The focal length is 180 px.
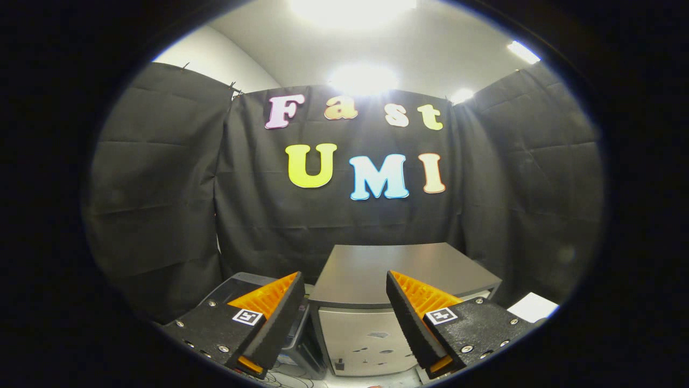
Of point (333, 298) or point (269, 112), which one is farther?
point (269, 112)

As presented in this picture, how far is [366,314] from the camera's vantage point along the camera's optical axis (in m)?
0.25

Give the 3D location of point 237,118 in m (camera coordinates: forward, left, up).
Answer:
(0.955, 0.813, 0.685)

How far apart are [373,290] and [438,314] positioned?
24.9cm

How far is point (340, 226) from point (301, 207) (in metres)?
0.27

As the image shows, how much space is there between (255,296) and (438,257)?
44.7 centimetres

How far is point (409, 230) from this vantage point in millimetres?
1061

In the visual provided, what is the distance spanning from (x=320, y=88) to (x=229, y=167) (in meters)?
0.93

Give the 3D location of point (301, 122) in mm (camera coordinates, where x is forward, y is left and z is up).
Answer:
(1063, 327, 614)

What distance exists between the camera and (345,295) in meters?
0.27

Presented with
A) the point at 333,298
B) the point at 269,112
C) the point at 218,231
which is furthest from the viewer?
the point at 269,112

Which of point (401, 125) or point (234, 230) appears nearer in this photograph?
point (234, 230)

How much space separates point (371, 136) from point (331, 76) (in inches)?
72.39

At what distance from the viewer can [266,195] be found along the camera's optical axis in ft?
3.28

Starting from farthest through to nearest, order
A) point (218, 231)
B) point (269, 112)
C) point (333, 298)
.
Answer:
point (269, 112)
point (218, 231)
point (333, 298)

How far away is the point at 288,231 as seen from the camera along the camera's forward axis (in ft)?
3.34

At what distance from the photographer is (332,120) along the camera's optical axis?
1083 millimetres

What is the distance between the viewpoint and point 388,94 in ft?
3.66

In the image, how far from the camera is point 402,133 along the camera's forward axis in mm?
1084

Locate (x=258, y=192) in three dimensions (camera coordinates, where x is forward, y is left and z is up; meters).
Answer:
(0.990, 0.559, 0.060)

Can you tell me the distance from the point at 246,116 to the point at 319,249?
1181mm

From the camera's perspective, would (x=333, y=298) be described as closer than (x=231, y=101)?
Yes

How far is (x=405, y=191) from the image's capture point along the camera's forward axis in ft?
3.49
